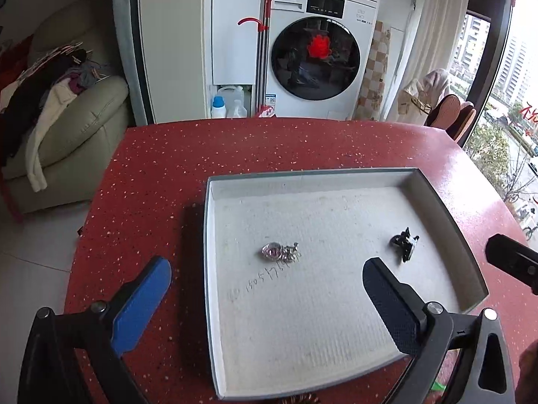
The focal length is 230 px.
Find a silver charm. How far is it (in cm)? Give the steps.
Location: (274, 250)
Endpoints: (261, 251), (299, 252)
Span in pixels = sqrt((299 - 261)^2 + (252 - 251)^2) = 38 px
Real span: about 3.8 cm
Depth = focal length * real span / span in pixels = 230 * 3.8 / 38 = 23.0 cm
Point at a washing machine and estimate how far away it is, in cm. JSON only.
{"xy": [319, 32], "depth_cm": 94.6}
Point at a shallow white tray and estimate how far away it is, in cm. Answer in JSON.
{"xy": [300, 326], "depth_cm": 17.2}
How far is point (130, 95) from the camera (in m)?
0.87
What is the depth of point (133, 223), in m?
0.24
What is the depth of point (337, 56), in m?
1.04
